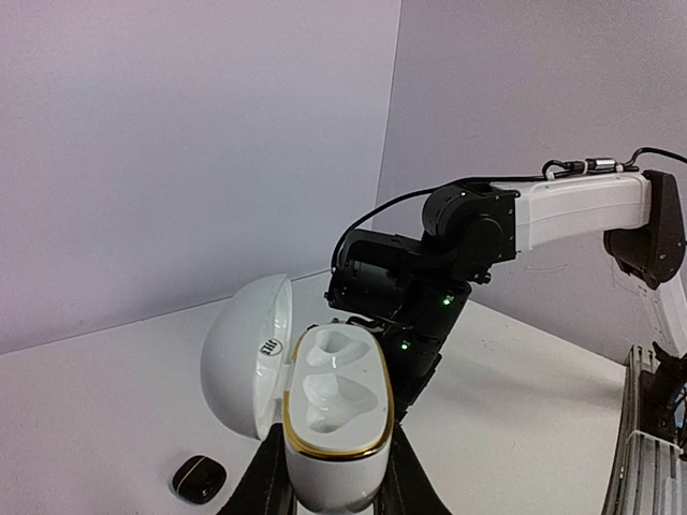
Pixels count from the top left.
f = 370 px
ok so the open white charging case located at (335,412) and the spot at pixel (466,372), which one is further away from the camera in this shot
The spot at pixel (466,372).
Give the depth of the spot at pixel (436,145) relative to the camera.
85.5cm.
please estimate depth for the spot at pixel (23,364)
38.7cm.
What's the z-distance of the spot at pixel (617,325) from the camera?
60.9cm.
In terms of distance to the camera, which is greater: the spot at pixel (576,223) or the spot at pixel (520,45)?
The spot at pixel (520,45).
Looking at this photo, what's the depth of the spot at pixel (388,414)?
7.0cm.
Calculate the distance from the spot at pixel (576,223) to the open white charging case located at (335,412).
30.3cm.
